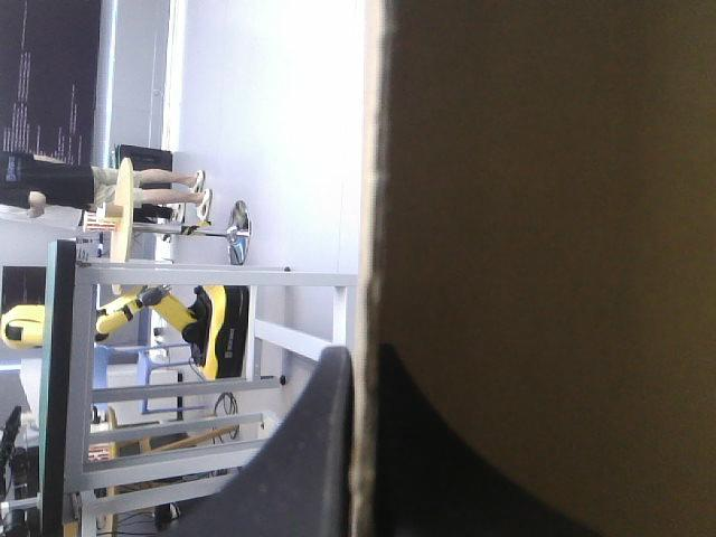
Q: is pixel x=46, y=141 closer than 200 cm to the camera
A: no
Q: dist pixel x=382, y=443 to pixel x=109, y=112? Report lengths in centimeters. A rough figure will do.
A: It comes to 433 cm.
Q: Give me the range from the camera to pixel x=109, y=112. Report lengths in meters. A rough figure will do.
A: Roughly 3.94 m from the viewpoint.
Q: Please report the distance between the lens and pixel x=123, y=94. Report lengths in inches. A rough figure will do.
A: Estimated at 157 in.
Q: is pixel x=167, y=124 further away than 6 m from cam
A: no
